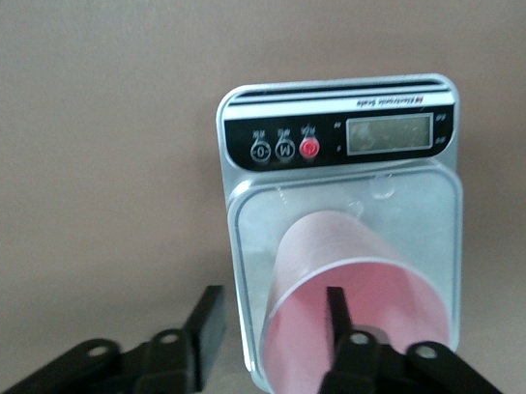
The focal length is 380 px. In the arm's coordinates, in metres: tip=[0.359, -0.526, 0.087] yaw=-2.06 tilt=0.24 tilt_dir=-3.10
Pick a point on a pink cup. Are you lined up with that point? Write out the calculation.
Pink cup: at (328, 249)
Where the gripper would land: (274, 307)
Error right in the image ≈ 0.025 m
Error up in the image ≈ 0.023 m
Image right, in the arm's axes = (cos(yaw), sin(yaw)) = (cos(-2.06), sin(-2.06)) = (-0.470, -0.883)
Image up, in the arm's axes = (-sin(yaw), cos(yaw)) = (0.883, -0.470)
Move = error right × image right + error up × image up = 0.025 × (-0.470, -0.883) + 0.023 × (0.883, -0.470) = (0.009, -0.033) m
Goal = tip + move = (0.359, -0.526) + (0.009, -0.033) = (0.368, -0.559) m
Length of the move = √(0.009² + (-0.033)²) = 0.034 m
Lined up (within 0.02 m)? 0.034 ≥ 0.02, so no
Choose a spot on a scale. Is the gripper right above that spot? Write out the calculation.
Scale: at (363, 148)
Where the gripper would land: (274, 307)
Error right in the image ≈ 0.057 m
Error up in the image ≈ 0.055 m
Image right, in the arm's axes = (cos(yaw), sin(yaw)) = (cos(-2.06), sin(-2.06)) = (-0.470, -0.883)
Image up, in the arm's axes = (-sin(yaw), cos(yaw)) = (0.883, -0.470)
Move = error right × image right + error up × image up = 0.057 × (-0.470, -0.883) + 0.055 × (0.883, -0.470) = (0.022, -0.076) m
Goal = tip + move = (0.359, -0.526) + (0.022, -0.076) = (0.381, -0.602) m
Length of the move = √(0.022² + (-0.076)²) = 0.079 m
Lined up (within 0.02 m)? 0.079 ≥ 0.02, so no
